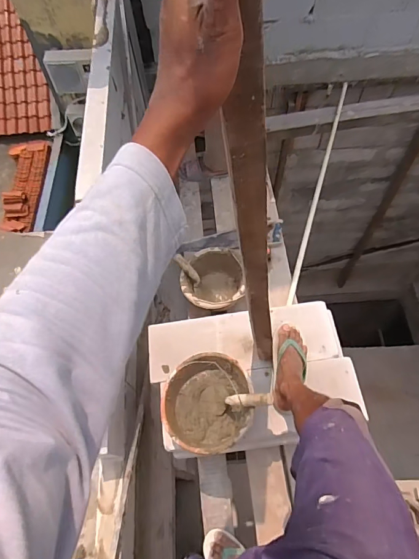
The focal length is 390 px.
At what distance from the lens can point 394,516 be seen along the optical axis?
542 millimetres

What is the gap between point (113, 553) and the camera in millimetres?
932

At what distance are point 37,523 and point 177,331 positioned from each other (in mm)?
1110

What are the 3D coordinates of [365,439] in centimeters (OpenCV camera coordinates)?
(25.8, 26.4, 64.8)

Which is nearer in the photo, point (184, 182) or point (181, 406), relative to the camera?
point (181, 406)

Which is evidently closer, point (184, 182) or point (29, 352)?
point (29, 352)

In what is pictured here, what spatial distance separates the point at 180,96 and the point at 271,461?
1266mm

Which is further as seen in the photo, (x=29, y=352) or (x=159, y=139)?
(x=159, y=139)

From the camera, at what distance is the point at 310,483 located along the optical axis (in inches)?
24.37

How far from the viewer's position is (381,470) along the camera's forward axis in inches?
23.69

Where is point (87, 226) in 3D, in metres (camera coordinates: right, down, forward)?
(-0.083, -0.036, 0.266)

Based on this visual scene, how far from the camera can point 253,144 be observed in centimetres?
41.9

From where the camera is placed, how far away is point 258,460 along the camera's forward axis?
4.318 feet

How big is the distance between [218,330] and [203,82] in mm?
1060

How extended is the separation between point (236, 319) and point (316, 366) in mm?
293

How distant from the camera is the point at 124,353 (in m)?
0.270

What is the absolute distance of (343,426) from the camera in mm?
667

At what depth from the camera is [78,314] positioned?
9.91 inches

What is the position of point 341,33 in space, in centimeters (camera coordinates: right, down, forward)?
(75.2, -140.3, 223.8)

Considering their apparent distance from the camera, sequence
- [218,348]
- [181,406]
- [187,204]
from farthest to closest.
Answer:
[187,204], [218,348], [181,406]

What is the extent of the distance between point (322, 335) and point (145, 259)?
107.6cm

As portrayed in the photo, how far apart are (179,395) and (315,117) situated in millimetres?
1844

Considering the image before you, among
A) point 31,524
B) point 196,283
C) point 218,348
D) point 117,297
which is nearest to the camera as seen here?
point 31,524
